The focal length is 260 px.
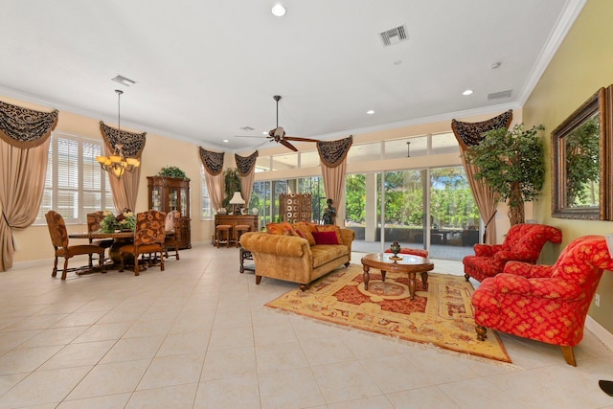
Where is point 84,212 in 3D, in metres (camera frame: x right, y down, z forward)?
(-4.89, 0.17, 5.70)

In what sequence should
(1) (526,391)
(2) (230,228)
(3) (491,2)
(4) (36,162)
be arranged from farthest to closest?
(2) (230,228)
(4) (36,162)
(3) (491,2)
(1) (526,391)

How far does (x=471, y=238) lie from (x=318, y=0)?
17.8 ft

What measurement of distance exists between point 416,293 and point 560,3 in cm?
359

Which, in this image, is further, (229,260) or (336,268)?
(229,260)

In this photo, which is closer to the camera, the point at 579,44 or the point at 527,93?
the point at 579,44

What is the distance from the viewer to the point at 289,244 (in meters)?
3.59

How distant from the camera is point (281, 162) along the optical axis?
8.22m

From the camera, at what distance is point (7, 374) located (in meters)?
1.84

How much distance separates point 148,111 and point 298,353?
589 centimetres

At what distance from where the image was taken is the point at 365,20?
2.94 metres

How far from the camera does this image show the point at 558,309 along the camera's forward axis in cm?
197

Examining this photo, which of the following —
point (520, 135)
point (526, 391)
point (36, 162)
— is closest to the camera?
point (526, 391)

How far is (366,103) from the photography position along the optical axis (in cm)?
521

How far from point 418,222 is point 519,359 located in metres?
4.32

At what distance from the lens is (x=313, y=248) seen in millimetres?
4477

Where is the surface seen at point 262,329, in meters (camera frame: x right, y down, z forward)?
(-0.43, 1.23, 2.52)

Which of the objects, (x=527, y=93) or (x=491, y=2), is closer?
(x=491, y=2)

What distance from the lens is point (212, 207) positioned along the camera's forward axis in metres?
8.47

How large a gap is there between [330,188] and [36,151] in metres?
6.17

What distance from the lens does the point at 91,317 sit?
2.78 m

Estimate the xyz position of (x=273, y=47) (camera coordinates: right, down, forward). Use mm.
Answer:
(-436, -2075, 3408)

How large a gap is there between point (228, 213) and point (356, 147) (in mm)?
4546
